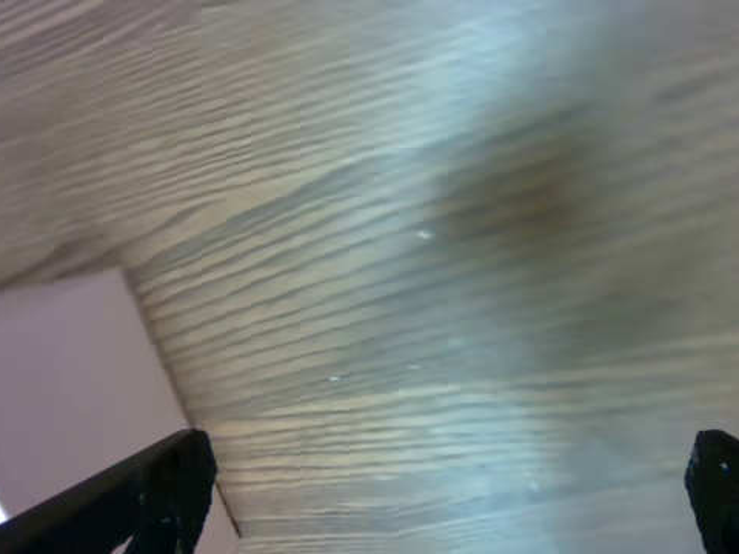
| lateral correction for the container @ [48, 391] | left |
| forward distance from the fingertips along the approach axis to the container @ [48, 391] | 9.5 cm |
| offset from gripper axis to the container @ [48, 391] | left: 16.5 cm / down: 5.9 cm |
